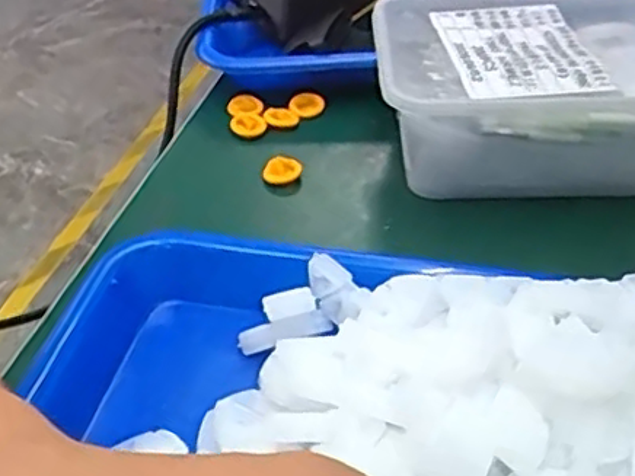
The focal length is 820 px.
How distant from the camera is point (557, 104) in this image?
1.212 feet

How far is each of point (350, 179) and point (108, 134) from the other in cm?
136.5

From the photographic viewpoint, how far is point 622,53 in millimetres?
414

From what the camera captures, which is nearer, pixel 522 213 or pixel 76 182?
pixel 522 213

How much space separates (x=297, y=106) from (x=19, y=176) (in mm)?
1226

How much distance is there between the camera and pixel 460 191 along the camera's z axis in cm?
40.9

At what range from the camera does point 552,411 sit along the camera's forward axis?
0.786 ft

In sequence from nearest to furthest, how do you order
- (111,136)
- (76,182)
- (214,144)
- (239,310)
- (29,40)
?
(239,310), (214,144), (76,182), (111,136), (29,40)

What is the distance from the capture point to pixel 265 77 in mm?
470

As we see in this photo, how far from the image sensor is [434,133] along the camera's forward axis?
14.82 inches

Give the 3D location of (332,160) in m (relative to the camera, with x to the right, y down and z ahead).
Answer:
(0.008, -0.041, 0.441)

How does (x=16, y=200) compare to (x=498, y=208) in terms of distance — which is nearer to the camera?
(x=498, y=208)

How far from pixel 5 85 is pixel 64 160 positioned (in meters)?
0.324

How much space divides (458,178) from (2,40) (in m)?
1.801

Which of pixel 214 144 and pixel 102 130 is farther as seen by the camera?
pixel 102 130

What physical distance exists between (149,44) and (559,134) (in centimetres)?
165.3

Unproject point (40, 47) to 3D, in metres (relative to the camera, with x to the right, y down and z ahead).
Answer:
(-0.627, -0.431, 1.893)

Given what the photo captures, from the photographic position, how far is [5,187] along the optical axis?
5.120 ft

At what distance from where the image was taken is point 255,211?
1.397ft

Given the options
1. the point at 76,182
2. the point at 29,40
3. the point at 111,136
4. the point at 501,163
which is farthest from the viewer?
the point at 29,40

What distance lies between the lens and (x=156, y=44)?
1.902 metres

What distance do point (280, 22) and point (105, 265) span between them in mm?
225

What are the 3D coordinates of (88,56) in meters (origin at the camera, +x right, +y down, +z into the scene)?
(-0.521, -0.414, 1.898)
